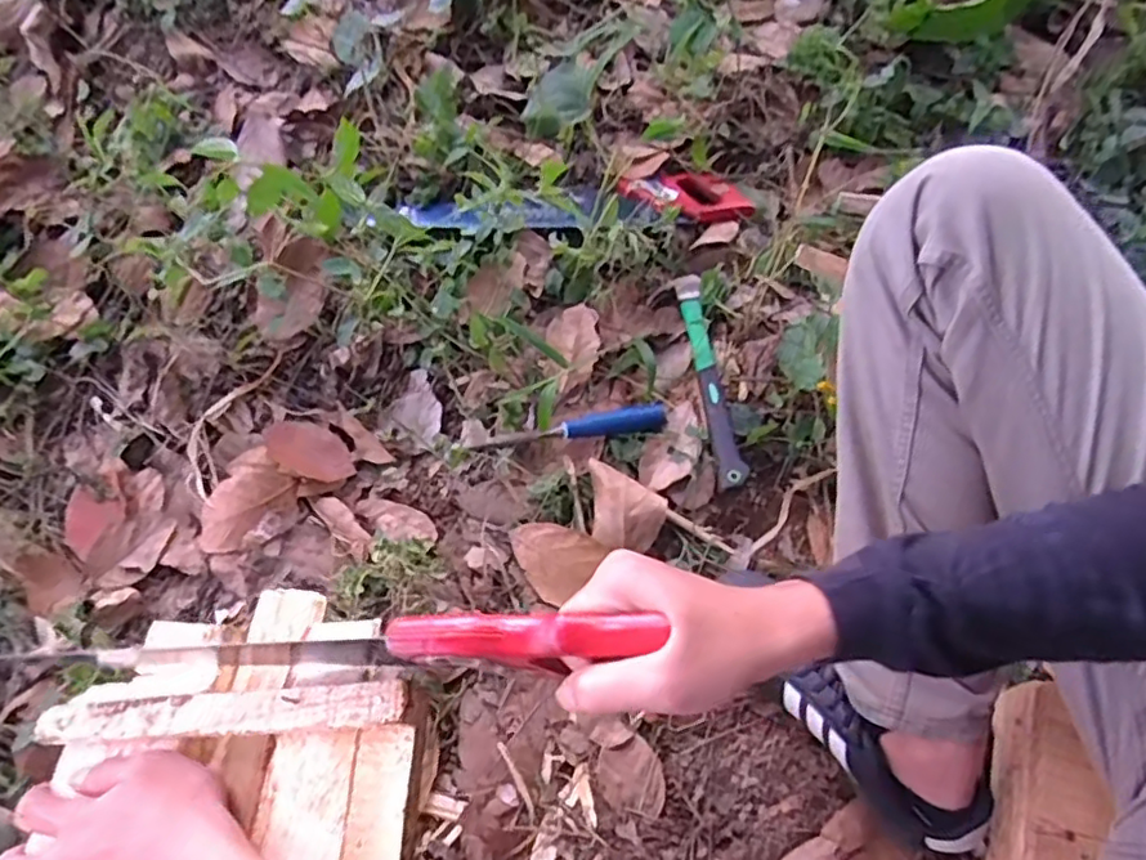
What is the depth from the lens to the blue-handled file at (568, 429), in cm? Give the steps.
Edges: (464, 447), (664, 425)
Physical span parallel to the image plane ≈ 20.9 cm
Span in pixels = √((664 - 464)² + (447 - 425)²) = 201 px
Focal length ≈ 720 px
Depth = focal length × physical span / span in pixels = 720 × 20.9 / 201 = 74.9 cm
